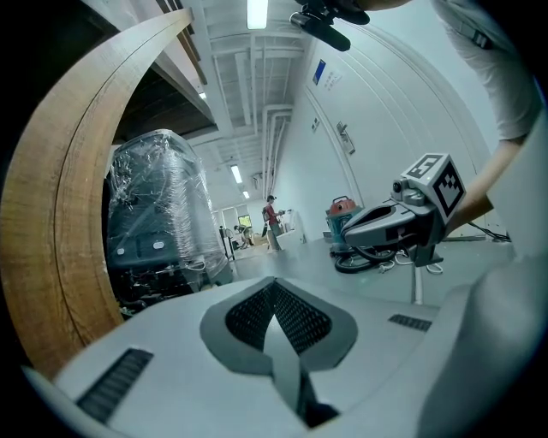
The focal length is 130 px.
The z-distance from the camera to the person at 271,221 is 3.51 metres.
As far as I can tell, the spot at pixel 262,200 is 4.78 metres from the camera.
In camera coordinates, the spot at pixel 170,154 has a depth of 0.55 metres.
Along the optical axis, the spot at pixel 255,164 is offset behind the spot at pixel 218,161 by 0.95 metres.
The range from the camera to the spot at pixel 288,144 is 2.57 metres.
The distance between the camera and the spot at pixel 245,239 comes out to 5.09 metres.
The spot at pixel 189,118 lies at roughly 1.37 metres from the camera.
